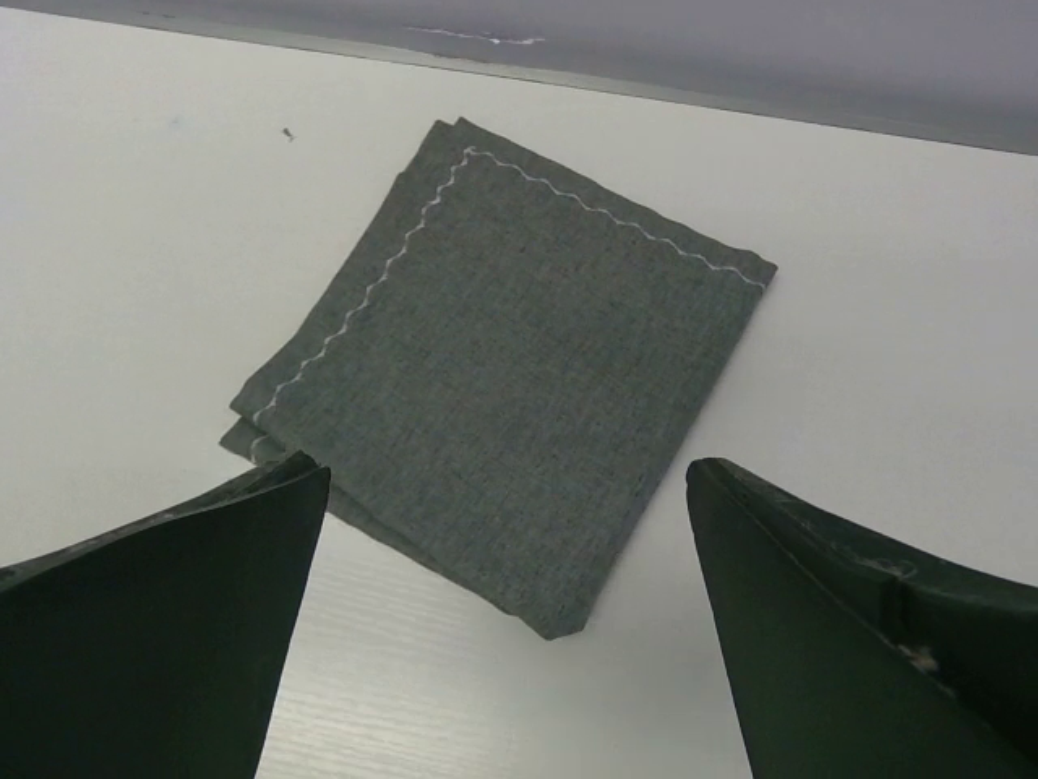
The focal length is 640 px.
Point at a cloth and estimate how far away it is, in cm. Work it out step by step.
Pixel: (510, 357)
Endpoints: (391, 544), (588, 180)
Size in pixels = √((588 - 391)² + (544 - 180)²) = 414 px
Real size ≈ 26.4 cm
Distance from the camera = focal length × real size / size in pixels = 640 × 26.4 / 414 = 40.8 cm
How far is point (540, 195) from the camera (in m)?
0.422
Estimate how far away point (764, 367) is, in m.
0.401
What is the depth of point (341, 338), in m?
0.400
